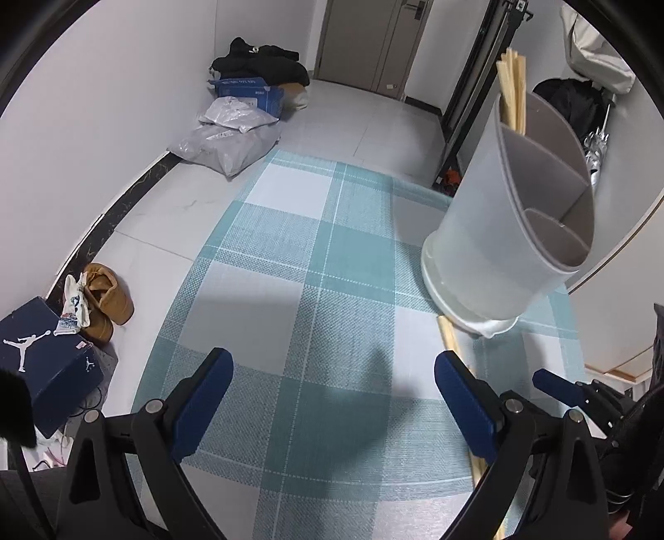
Input: In this photo, does the spot at (231, 253) lie less than 400mm from the point the shot was taken from?
Output: yes
Input: Distance from the spot at (394, 116) to the spot at (230, 409) (mm)?
Output: 2004mm
Input: what is distance of the spot at (147, 116) to the camera
Answer in mm.
Output: 599mm
Input: Find the distance between the spot at (394, 116) and the camera. Answer in mm.
Output: 1556mm
Input: How much extra distance from the camera does the spot at (413, 136) have compared with the spot at (291, 280) (mm)?
Output: 1202mm
Input: Tell me how far into the scene the spot at (230, 409) sits, measured from the camera. Answer in mm.
Output: 134mm
Input: Could you work out the distance between the spot at (231, 253) and the spot at (413, 136) (mm)?
Output: 1633mm
